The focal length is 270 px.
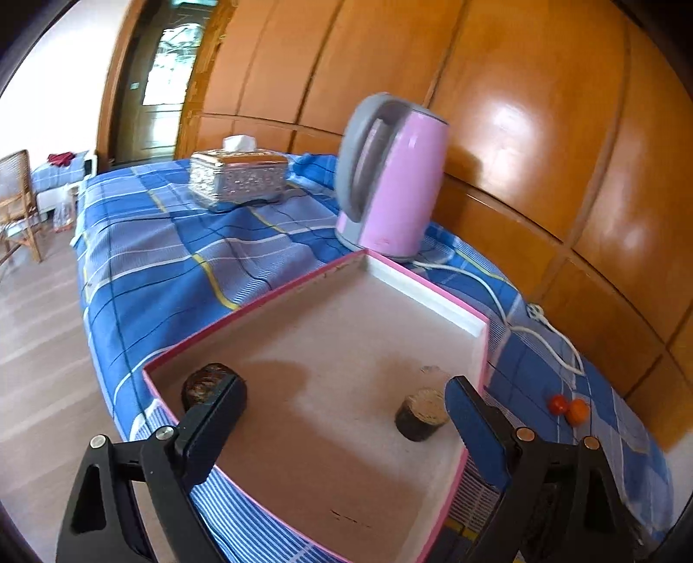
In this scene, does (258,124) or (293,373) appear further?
(258,124)

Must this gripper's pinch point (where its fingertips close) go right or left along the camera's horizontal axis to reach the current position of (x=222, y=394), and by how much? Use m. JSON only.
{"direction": "left", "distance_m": 0.046}

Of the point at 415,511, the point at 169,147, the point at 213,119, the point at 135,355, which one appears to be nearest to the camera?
the point at 415,511

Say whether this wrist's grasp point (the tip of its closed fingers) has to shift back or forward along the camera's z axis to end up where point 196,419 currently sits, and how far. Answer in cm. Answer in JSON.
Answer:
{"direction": "back", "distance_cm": 5.7}

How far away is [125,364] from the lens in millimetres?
153

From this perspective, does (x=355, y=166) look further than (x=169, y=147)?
No

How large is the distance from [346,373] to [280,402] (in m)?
0.061

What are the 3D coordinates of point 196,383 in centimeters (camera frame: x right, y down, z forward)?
(-8.9, 4.9, 13.8)

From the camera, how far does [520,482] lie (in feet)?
0.151

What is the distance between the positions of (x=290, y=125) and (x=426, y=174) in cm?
56.8

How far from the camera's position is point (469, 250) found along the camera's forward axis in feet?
1.610

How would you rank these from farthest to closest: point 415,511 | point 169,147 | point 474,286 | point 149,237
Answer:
point 169,147 → point 474,286 → point 149,237 → point 415,511

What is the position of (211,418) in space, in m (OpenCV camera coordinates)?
(-0.045, 0.039, 0.076)

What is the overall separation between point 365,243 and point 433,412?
275 mm

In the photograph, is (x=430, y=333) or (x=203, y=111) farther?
(x=203, y=111)

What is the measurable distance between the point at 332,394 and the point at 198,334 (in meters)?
0.105

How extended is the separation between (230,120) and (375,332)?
1.072 m

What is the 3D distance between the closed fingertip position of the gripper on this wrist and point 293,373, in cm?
7.7

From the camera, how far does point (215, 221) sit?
370mm

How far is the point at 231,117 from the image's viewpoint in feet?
2.688

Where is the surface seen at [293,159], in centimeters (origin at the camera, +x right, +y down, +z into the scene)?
(-14.6, -40.8, 67.3)

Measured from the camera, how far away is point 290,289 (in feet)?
0.781

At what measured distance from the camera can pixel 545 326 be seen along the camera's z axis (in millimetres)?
416

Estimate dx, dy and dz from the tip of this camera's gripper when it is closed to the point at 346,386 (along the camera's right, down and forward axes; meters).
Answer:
(0.002, 0.030, 0.069)

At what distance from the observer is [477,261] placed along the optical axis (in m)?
0.489

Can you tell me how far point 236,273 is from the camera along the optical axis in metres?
0.276

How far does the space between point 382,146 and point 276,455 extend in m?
0.360
